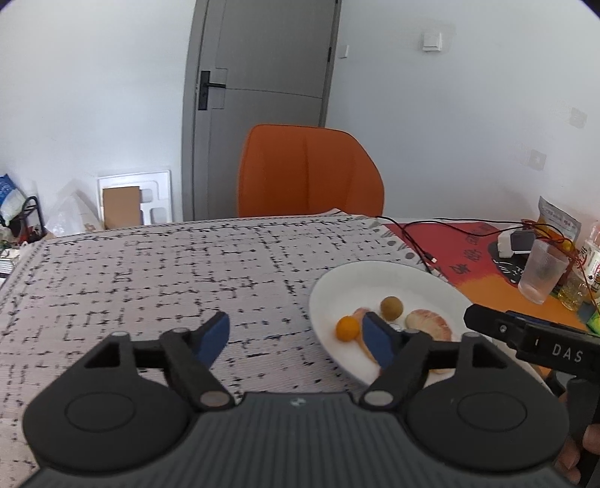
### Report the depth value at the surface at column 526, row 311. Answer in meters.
0.355 meters

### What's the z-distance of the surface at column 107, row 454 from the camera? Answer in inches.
1.3 inches

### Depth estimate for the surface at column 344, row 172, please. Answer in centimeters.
83.5 centimeters

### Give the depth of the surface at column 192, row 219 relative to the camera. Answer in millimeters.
1659 millimeters

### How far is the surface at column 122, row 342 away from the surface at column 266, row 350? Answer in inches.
7.3 inches

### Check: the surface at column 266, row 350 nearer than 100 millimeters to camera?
nope

